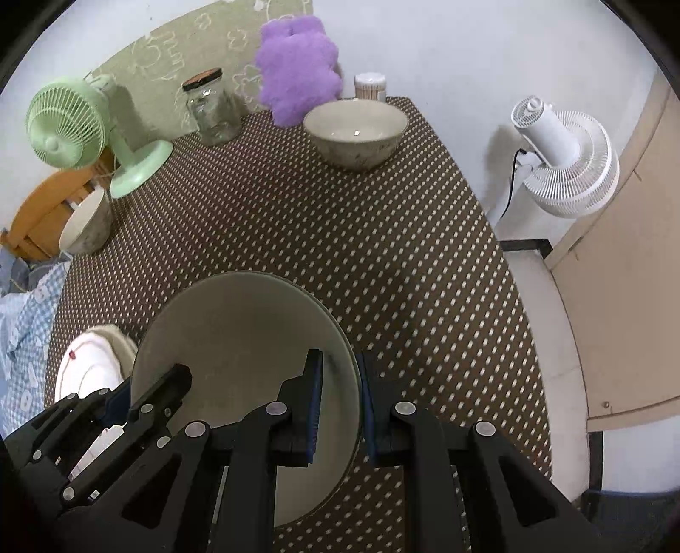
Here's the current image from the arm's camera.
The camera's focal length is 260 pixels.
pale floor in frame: Y
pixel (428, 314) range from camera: 22.5 cm
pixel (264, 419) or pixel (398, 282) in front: Pixel (264, 419)
